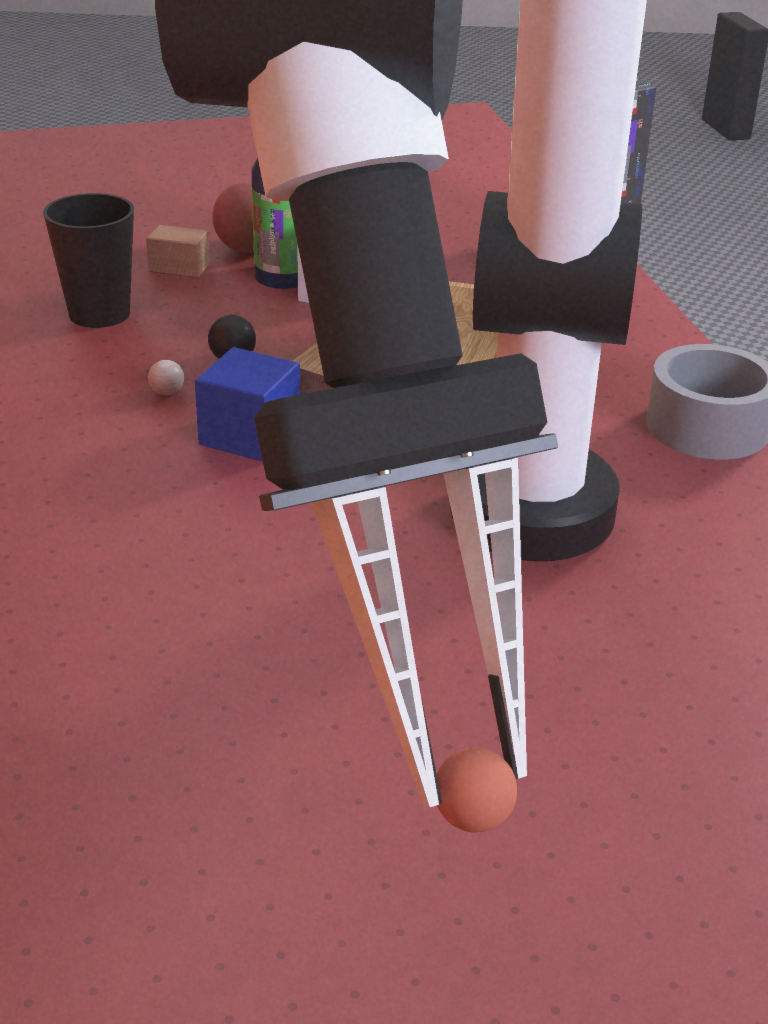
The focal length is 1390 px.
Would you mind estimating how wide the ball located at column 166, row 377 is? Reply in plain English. Close to 27 mm.
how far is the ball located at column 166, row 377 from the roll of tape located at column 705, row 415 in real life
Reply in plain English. I'd say 416 mm.
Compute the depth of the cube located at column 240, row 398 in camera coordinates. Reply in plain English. The depth is 1014 mm.
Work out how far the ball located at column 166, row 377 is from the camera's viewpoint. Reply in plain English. It's about 1097 mm away.
